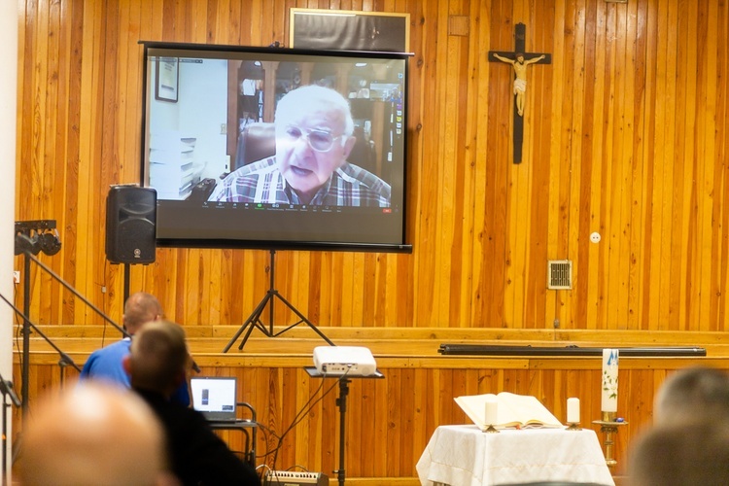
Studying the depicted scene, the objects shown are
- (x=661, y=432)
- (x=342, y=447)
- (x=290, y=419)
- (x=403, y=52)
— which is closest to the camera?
(x=661, y=432)

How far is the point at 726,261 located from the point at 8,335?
6.57 meters

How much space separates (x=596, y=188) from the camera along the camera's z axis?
14.2 metres

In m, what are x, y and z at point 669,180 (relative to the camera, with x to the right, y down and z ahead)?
(2.48, -0.51, 14.26)

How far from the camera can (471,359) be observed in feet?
39.0

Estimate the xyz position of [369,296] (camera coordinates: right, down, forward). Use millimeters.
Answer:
(42, 429, 13907)

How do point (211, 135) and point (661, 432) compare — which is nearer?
point (661, 432)

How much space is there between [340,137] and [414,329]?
177cm

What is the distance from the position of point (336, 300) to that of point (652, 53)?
10.8 ft

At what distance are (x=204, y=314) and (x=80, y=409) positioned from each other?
11.1m

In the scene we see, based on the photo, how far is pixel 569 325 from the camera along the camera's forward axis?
14171mm

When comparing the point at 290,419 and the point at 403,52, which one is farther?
the point at 403,52

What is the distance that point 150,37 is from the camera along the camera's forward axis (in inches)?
533

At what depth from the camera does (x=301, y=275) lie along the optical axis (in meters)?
13.8

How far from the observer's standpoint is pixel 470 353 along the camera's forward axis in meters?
12.1

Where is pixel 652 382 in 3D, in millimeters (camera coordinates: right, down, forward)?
(2025, 980, 12300)

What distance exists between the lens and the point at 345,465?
11.6m

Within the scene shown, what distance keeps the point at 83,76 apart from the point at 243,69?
133cm

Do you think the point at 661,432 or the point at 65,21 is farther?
the point at 65,21

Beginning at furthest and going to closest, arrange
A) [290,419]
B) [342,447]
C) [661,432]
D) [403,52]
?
[403,52]
[290,419]
[342,447]
[661,432]

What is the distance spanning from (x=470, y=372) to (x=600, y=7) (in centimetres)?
384

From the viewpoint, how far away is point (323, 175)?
1311cm

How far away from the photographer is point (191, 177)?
12.9 meters
